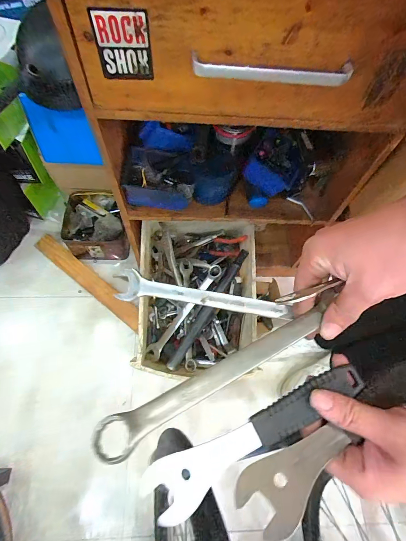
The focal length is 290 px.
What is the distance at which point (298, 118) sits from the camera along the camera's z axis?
1.436ft

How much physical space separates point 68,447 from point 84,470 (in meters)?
0.069

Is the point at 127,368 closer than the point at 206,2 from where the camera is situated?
No

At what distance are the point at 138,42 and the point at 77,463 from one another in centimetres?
88.6

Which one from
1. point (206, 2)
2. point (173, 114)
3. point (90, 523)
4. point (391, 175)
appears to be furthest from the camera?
point (90, 523)

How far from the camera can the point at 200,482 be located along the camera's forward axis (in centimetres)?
22.7

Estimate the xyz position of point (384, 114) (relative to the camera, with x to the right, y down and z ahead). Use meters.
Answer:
(0.270, -0.232, 0.437)

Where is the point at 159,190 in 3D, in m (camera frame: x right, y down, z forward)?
(-0.093, -0.171, 0.630)

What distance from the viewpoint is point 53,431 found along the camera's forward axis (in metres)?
0.784

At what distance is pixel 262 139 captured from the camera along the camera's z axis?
24.74 inches

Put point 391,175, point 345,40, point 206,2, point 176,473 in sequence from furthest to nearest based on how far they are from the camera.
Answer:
point 391,175
point 345,40
point 206,2
point 176,473

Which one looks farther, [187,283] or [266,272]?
[266,272]

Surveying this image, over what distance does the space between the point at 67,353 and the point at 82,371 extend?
7.7 centimetres

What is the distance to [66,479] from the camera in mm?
733

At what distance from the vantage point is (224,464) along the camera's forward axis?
0.756 feet

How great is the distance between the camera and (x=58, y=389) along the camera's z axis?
84.0 centimetres

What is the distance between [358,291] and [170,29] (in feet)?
1.135

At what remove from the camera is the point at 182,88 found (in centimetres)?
39.5

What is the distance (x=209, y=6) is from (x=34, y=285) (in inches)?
35.49

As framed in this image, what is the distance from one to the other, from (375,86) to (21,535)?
1.129m

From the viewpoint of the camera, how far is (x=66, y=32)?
329 millimetres

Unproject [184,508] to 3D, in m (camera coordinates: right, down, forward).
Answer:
(-0.014, 0.179, 0.221)

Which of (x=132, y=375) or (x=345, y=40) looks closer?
(x=345, y=40)
